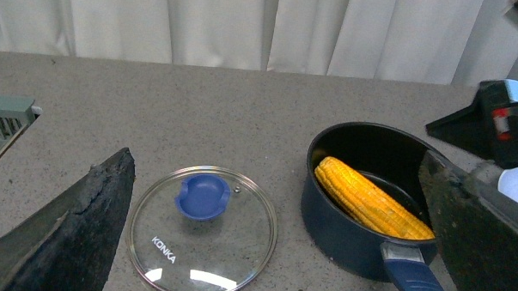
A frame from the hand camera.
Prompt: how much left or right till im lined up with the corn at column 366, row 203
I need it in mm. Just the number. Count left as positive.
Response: -124

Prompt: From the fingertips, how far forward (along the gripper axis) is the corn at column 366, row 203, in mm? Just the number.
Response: 184

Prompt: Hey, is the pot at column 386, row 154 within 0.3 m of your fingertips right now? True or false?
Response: false

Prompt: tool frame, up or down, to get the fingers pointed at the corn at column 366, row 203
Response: down

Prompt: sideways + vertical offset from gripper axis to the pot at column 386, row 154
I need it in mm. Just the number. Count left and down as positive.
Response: (-179, 220)

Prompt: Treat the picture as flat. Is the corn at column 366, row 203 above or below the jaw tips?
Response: below

